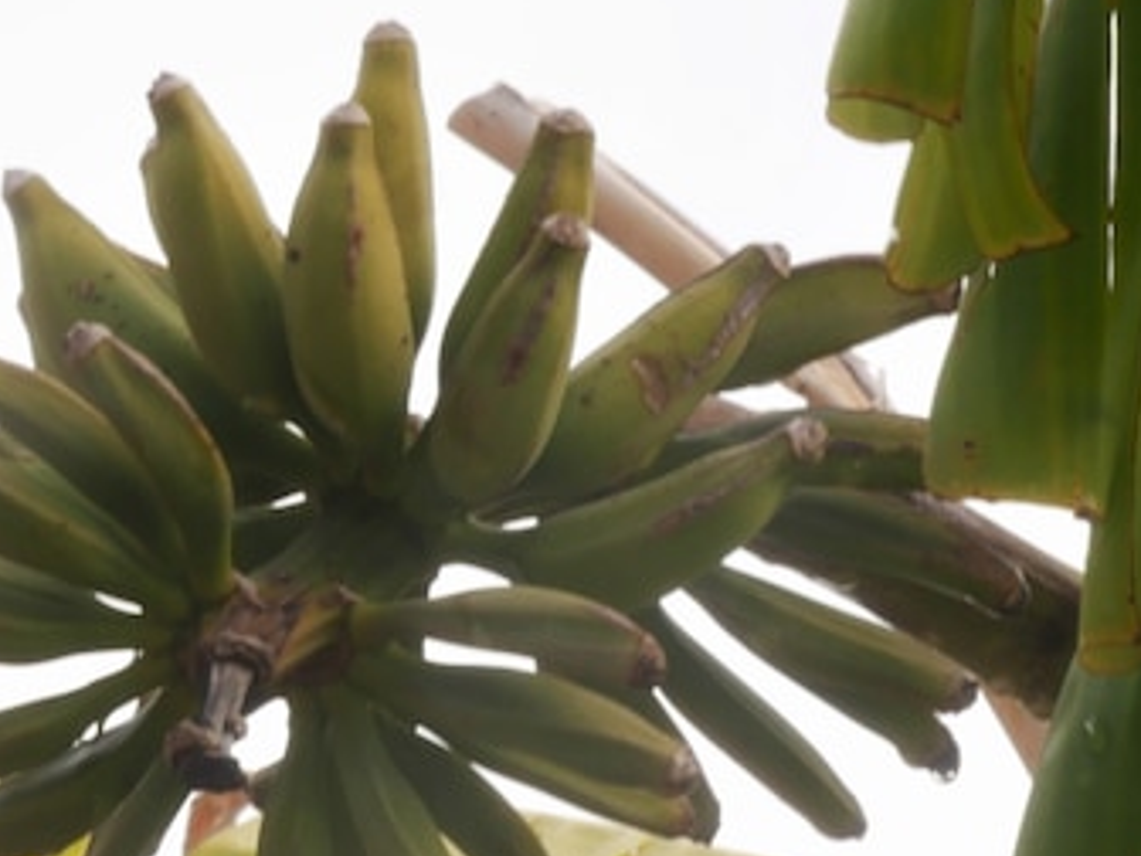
camera-nearest of the spot at pixel [1006, 327] and the bunch of green bananas = the spot at pixel [1006, 327]
the green banana near [351, 300] depth value = 1.5 metres
the spot at pixel [283, 378] distance from viewpoint = 1.5 metres
the spot at pixel [382, 823] distance from viewpoint = 1.5 metres
